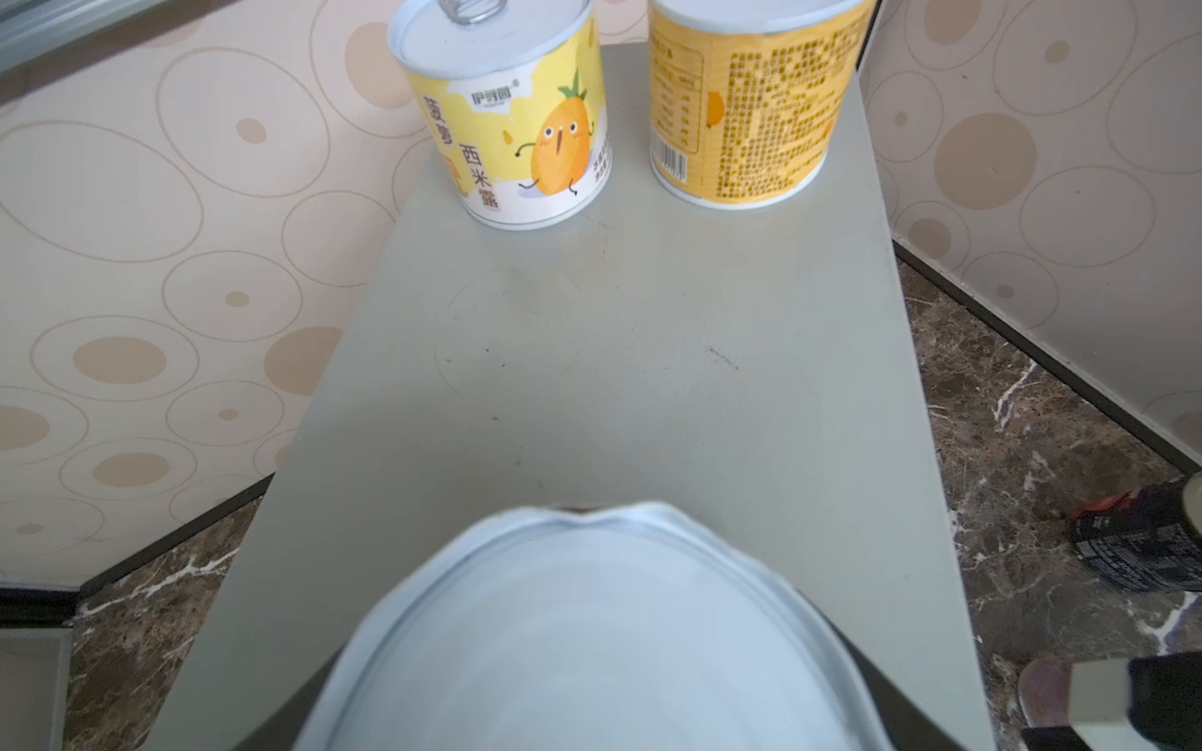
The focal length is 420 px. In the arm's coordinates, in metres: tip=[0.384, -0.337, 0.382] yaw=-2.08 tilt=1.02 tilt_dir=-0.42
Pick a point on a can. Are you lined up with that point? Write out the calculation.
Can: at (503, 64)
Where the gripper would land if lowered straight down: (603, 624)
Offset right in the image ≈ -0.021 m
Offset up in the image ≈ 0.141 m
Image right, in the arm's axes = (cos(yaw), sin(yaw)) = (cos(-2.08), sin(-2.08)) = (-0.487, -0.873)
Image up, in the arm's axes = (-sin(yaw), cos(yaw)) = (0.873, -0.487)
Move = offset right · image right + offset up · image up = -0.021 · (-0.487, -0.873) + 0.141 · (0.873, -0.487) = (0.133, -0.050) m
New position = tip + move = (0.384, -0.337) + (0.133, -0.050) = (0.517, -0.387) m
Distance to move = √(0.133² + (-0.050)²) = 0.142 m
Lined up (within 0.02 m)? 0.142 ≥ 0.02, so no
